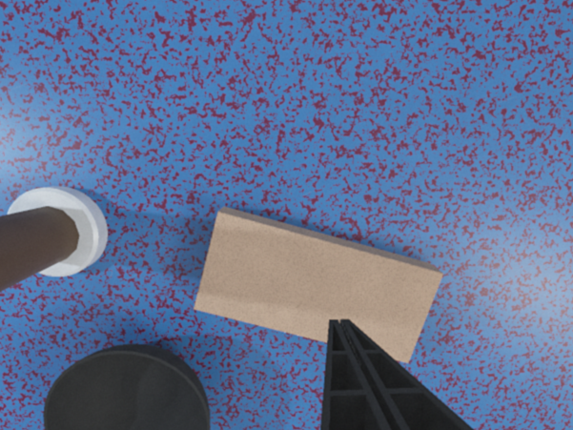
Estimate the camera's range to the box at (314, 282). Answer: 312 millimeters
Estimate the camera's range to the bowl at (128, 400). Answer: 365 millimeters
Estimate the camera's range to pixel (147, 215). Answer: 331 millimeters
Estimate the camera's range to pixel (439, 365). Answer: 366 millimeters
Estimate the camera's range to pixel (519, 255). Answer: 343 millimeters
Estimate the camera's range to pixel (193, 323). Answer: 353 millimeters
